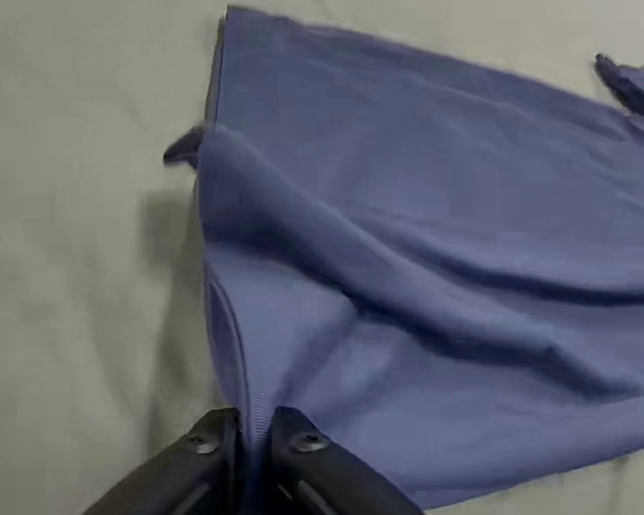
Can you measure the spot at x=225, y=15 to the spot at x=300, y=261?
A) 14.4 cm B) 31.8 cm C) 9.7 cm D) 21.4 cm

D

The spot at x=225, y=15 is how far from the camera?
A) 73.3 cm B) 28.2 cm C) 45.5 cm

B

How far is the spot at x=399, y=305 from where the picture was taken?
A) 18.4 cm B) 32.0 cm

A

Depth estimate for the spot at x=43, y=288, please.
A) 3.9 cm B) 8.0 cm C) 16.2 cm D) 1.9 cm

C

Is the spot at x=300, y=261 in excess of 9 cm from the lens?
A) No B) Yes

B

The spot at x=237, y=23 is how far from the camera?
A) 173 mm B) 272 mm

B

